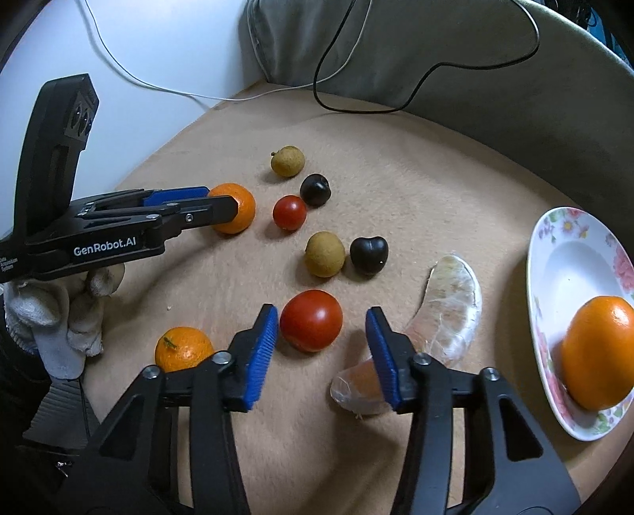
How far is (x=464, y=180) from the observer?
18.3 centimetres

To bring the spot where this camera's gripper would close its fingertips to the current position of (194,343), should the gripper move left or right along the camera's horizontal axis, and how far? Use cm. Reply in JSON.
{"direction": "left", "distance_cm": 6.7}

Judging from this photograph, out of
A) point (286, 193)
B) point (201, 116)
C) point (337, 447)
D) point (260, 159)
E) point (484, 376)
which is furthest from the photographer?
point (201, 116)

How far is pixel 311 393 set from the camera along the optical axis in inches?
4.42

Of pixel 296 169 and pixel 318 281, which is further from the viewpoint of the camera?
pixel 296 169

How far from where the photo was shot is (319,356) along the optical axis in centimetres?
12.4

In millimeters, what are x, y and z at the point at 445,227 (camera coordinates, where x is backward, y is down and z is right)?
(-160, -17, 92)

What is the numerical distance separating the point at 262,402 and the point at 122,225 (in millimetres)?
113

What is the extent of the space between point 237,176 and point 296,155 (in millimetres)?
65

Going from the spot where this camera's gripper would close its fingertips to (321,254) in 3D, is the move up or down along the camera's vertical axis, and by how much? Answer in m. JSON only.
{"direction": "up", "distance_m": 0.034}

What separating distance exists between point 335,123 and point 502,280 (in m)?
0.231

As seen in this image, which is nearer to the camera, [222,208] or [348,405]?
[348,405]

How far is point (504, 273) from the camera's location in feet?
0.438

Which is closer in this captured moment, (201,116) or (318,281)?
(318,281)

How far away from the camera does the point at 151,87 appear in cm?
23.3

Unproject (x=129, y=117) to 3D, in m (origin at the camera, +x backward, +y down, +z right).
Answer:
(-0.232, -0.192, -0.273)

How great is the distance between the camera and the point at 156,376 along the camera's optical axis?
61 mm

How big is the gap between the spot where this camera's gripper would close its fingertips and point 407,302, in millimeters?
53

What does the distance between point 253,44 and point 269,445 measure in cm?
50.1

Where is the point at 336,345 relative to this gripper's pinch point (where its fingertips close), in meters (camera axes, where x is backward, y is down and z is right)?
(0.002, 0.016, 0.009)

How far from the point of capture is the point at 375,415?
0.101 meters

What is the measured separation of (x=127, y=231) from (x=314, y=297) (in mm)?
98

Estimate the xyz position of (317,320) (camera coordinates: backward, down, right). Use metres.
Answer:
(-0.114, 0.033, -0.001)

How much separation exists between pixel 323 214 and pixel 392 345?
0.384 ft

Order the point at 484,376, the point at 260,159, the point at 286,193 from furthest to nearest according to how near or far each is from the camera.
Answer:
the point at 260,159 → the point at 286,193 → the point at 484,376

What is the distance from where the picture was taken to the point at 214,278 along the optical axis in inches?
6.32

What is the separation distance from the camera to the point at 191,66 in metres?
0.258
